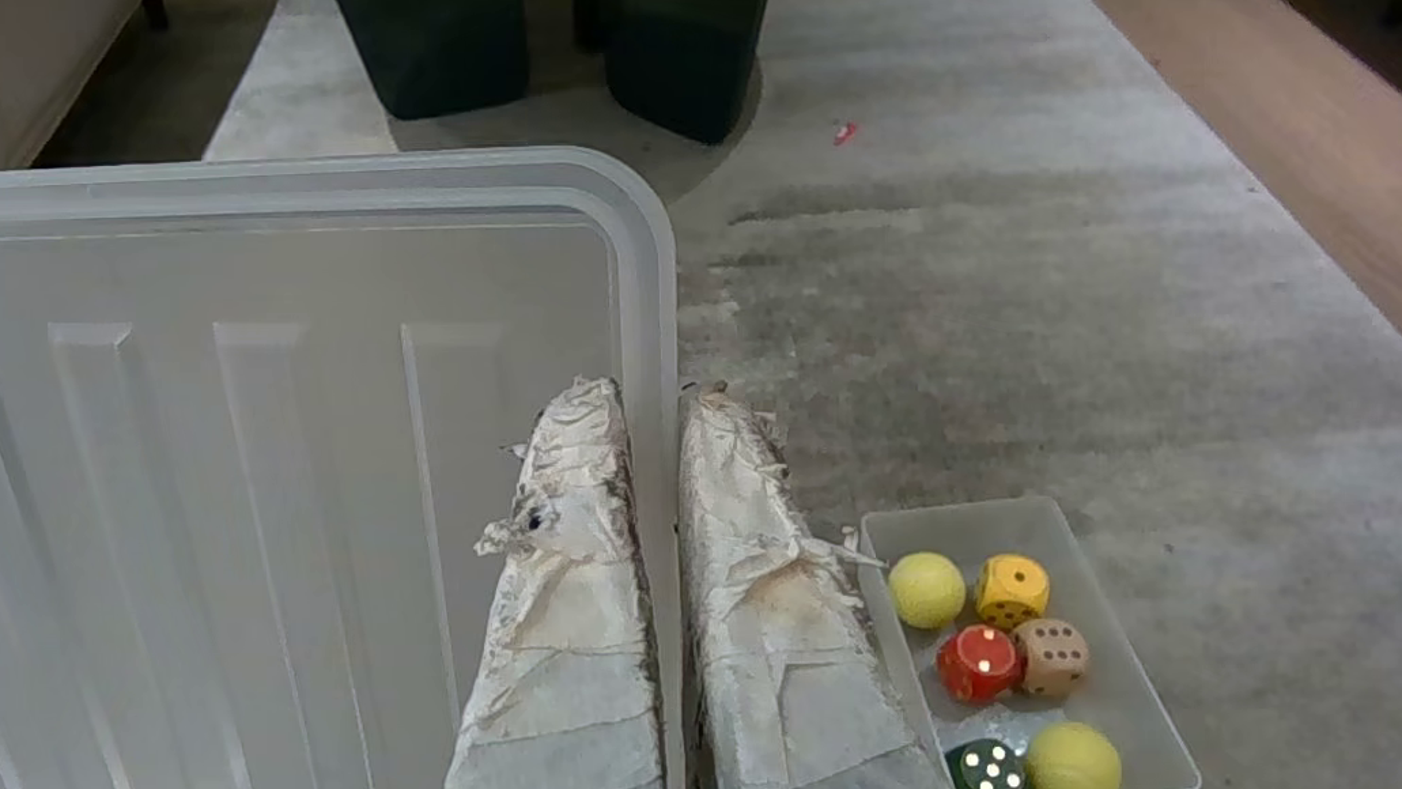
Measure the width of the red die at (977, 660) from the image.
About 66 millimetres
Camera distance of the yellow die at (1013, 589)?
About 760 millimetres
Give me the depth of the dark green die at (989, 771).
About 667 millimetres
